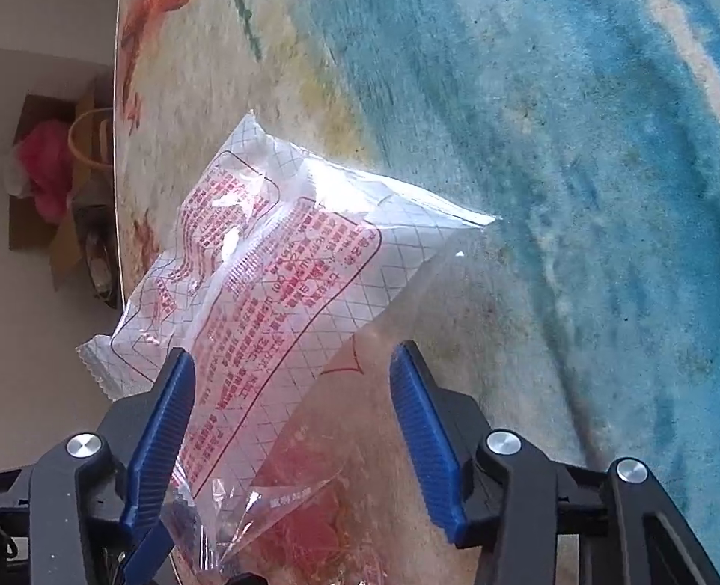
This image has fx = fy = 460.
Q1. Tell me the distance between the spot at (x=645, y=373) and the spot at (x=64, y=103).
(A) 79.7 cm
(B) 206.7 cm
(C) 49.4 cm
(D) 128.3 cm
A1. (D)

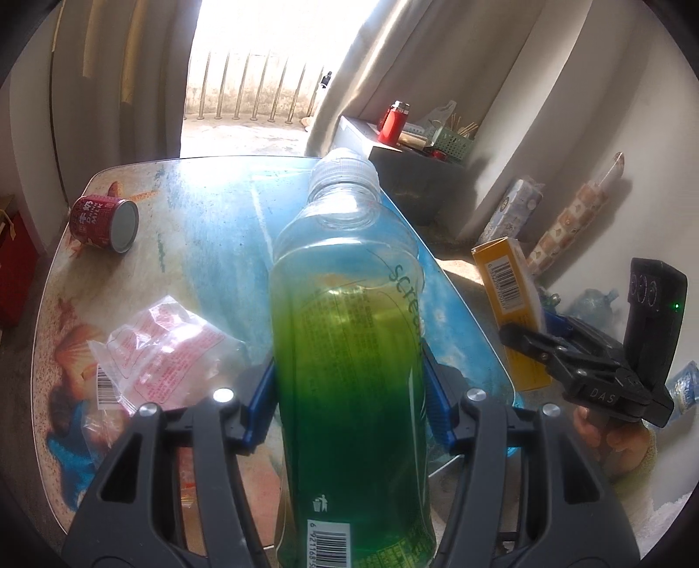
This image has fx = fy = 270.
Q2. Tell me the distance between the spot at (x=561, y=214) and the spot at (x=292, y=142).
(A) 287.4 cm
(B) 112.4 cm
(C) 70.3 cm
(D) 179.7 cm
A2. (D)

